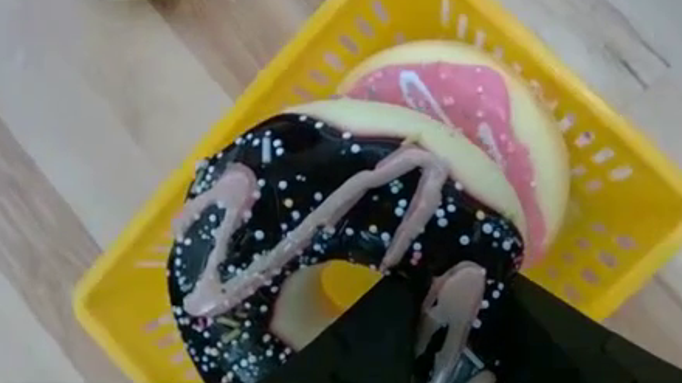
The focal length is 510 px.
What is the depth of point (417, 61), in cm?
13.6
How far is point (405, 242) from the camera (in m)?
0.09
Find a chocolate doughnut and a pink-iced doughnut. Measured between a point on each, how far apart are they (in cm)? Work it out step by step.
Chocolate doughnut: at (352, 183), depth ~ 9.1 cm
Pink-iced doughnut: at (434, 76), depth ~ 13.4 cm
Offset across the image ~ 3.5 cm
Depth offset = 13.4 - 9.1 = 4.3 cm
Total distance = sqrt(offset across the image**2 + depth offset**2) = sqrt(3.5**2 + 4.3**2) = 5.5 cm
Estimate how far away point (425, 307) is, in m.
0.09
